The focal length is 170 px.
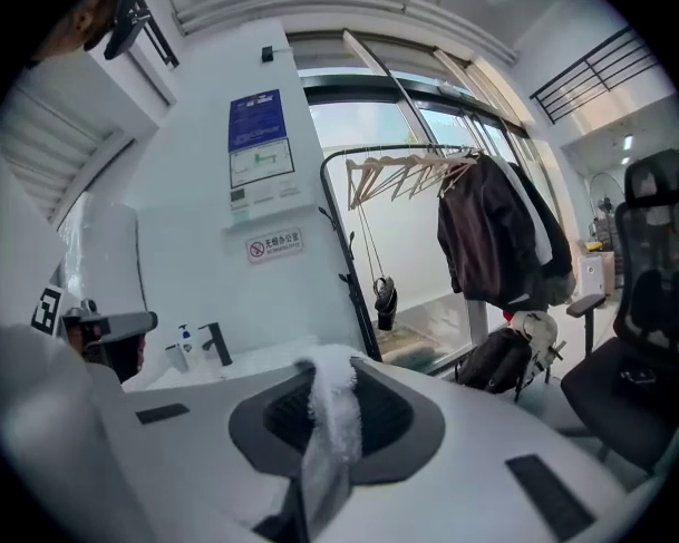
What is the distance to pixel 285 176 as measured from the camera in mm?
673

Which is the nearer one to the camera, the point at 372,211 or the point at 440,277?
the point at 372,211

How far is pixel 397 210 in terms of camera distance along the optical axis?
3.168 feet

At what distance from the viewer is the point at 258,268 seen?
69.4 cm

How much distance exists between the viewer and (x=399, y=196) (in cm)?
95.8

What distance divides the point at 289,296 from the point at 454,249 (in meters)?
0.944

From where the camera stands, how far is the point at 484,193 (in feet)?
1.698

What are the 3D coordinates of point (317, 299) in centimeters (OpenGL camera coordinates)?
(-9.5, -11.8, -70.4)

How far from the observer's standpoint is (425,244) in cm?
102.4

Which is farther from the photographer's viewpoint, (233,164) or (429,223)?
(429,223)

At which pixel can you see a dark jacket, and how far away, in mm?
(498, 230), 502 mm

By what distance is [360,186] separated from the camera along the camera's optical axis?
0.744 m

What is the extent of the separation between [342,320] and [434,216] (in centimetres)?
90.6

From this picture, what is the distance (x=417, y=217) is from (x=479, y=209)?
418 millimetres

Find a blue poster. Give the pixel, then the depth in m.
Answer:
(259,141), 0.664 m

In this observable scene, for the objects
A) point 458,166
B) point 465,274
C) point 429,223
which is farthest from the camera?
point 429,223

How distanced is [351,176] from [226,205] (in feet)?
1.919

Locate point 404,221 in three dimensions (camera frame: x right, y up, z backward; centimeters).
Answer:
(40.1, 31.3, -98.1)

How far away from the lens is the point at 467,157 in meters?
0.517
